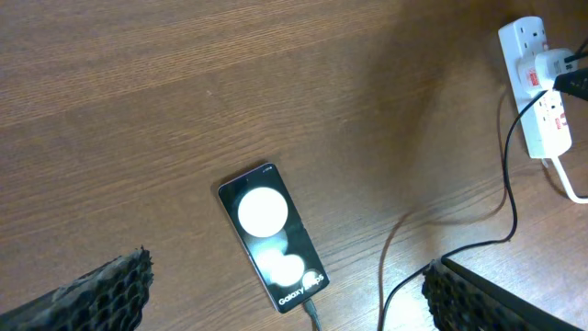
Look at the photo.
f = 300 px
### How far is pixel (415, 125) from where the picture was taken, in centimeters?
40.0 cm

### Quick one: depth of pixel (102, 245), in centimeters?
29.9 cm

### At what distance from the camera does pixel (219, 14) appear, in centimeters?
33.3 cm

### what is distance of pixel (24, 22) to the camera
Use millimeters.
284 mm

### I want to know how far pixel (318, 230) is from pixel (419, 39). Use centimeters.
29.1 cm

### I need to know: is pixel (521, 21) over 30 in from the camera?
no

